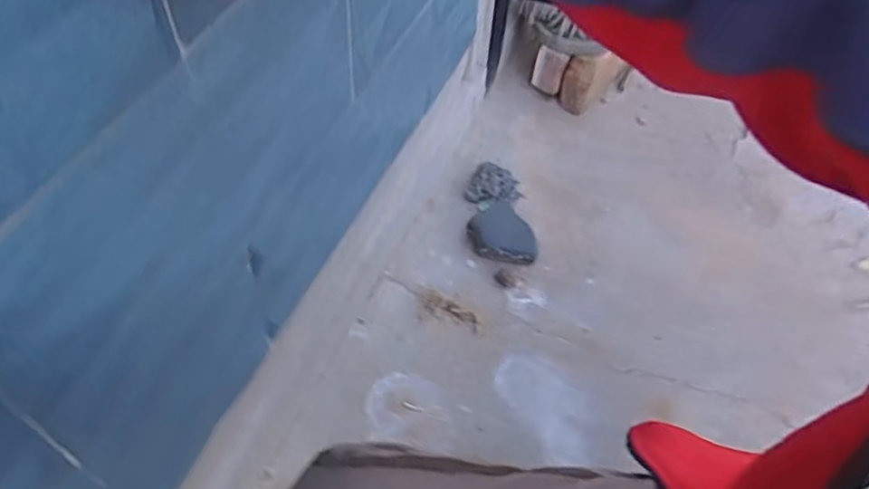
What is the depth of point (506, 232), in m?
0.971
